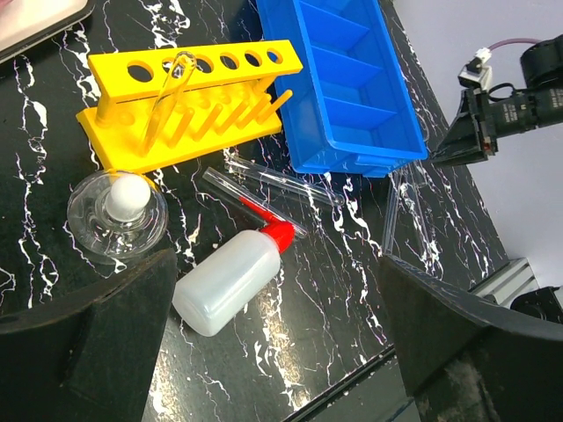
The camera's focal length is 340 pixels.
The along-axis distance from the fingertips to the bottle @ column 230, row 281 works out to 7.3 cm.
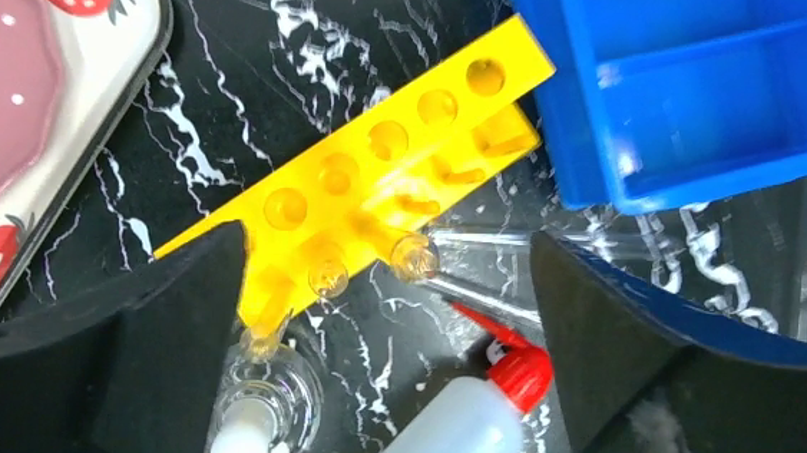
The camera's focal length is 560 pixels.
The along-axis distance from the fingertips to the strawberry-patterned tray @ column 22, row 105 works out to 17.2 cm.
